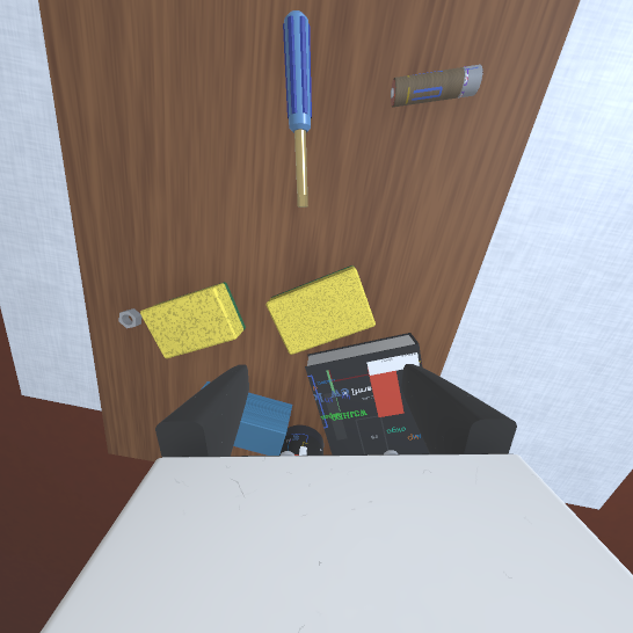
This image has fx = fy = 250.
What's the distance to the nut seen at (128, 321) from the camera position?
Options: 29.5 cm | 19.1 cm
29.5 cm
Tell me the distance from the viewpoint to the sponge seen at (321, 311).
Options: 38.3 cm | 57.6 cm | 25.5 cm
25.5 cm
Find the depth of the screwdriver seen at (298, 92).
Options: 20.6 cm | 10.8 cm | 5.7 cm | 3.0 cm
20.6 cm
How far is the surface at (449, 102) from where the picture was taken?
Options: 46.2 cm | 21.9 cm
21.9 cm
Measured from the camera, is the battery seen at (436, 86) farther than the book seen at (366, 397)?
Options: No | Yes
No
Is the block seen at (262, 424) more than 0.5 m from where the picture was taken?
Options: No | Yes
No
